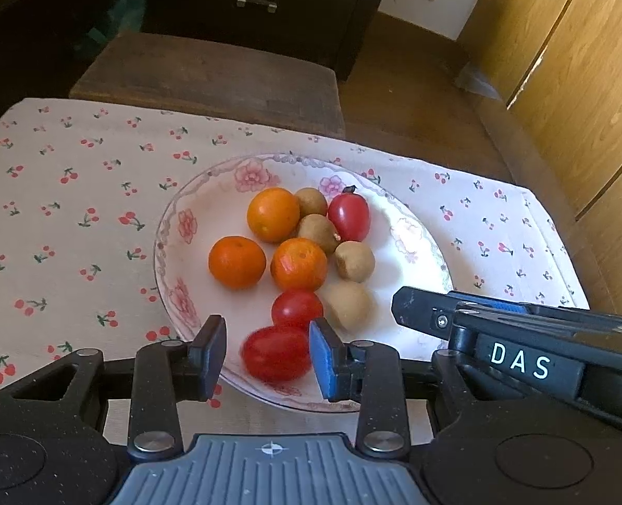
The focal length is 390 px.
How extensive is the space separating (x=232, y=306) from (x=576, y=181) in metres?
0.865

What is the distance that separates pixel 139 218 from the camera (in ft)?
0.803

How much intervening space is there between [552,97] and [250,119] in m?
0.866

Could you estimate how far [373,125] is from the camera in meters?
0.893

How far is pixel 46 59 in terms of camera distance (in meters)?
0.386

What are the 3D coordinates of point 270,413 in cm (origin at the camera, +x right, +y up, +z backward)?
(-2.0, -8.7, -19.7)

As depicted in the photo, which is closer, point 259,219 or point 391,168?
point 259,219

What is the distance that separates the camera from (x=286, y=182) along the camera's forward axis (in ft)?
0.927

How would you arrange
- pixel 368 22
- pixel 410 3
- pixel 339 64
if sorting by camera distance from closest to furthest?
pixel 368 22, pixel 339 64, pixel 410 3

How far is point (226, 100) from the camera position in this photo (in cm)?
35.4

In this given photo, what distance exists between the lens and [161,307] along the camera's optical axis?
0.212 meters

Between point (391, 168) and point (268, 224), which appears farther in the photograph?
point (391, 168)

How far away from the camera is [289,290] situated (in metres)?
0.214

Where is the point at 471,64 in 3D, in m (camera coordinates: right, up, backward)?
(0.566, 0.631, -1.148)

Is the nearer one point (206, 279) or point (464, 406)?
point (464, 406)

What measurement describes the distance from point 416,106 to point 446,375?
1.077 m

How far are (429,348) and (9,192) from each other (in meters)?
0.303

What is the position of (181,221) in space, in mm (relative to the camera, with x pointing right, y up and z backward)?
(-76, 18, -221)

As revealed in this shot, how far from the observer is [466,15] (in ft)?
3.750

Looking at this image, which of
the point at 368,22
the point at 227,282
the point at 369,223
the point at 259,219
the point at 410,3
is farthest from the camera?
the point at 410,3

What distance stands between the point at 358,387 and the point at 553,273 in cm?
34.1

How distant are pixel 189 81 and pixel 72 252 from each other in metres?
0.230

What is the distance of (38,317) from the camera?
17.8 cm
